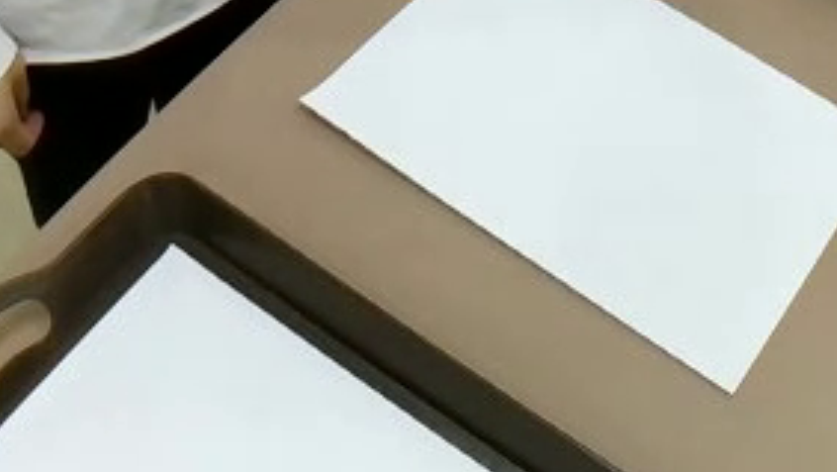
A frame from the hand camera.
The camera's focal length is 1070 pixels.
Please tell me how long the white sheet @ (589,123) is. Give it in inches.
11.5 inches

